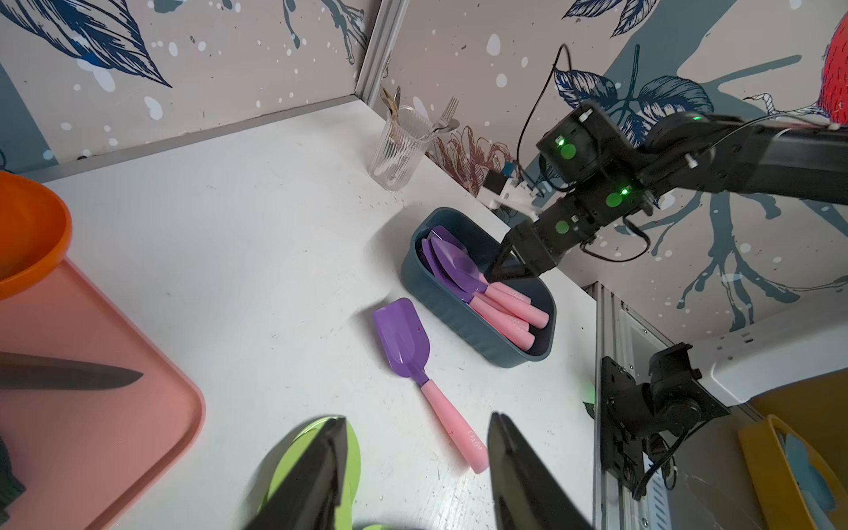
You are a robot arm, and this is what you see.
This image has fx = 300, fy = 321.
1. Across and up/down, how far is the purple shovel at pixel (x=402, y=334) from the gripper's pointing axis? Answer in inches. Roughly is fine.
left: 1 inch, then down: 6 inches
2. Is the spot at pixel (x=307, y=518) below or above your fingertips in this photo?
below
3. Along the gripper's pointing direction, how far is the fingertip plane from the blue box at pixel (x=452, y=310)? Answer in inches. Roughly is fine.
about 11 inches
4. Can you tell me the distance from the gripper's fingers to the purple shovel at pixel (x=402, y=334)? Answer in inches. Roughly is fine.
about 11 inches
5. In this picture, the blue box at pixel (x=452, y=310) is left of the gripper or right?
right
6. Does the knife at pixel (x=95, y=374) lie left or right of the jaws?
left
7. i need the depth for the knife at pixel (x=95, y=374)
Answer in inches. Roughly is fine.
about 9 inches
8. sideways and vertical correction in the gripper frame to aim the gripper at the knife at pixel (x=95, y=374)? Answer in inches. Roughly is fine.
left: 10 inches and down: 4 inches
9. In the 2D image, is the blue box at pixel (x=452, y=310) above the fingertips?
yes
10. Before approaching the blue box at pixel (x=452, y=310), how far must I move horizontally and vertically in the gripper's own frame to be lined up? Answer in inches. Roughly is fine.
right: 2 inches and down: 6 inches
